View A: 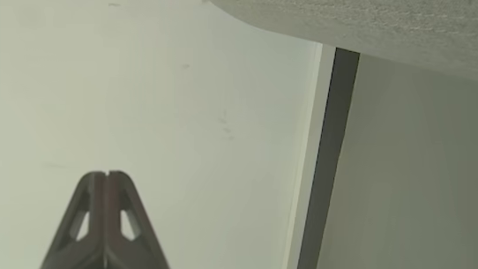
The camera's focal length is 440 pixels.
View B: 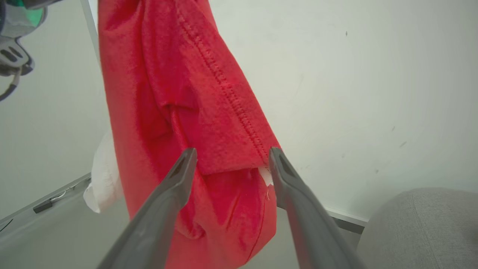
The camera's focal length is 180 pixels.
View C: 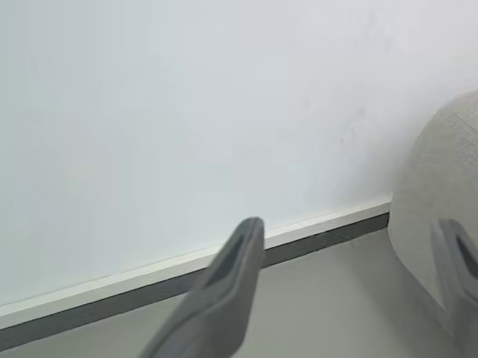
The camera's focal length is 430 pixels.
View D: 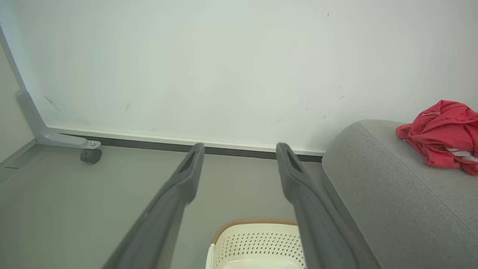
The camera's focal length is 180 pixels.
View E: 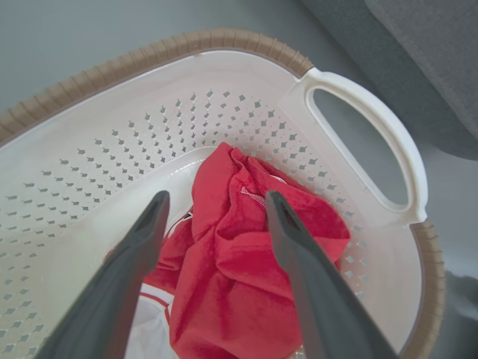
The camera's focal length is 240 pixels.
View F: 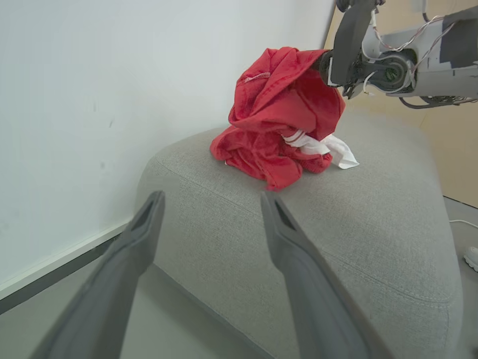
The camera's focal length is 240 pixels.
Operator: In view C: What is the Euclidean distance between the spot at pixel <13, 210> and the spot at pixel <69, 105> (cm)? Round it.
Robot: 13cm
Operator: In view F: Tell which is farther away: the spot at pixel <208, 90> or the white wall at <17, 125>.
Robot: the spot at pixel <208, 90>
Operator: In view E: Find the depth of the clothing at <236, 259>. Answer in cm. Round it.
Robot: 18cm
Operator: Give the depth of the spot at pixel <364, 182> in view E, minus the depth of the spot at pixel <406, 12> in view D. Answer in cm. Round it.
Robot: -37cm
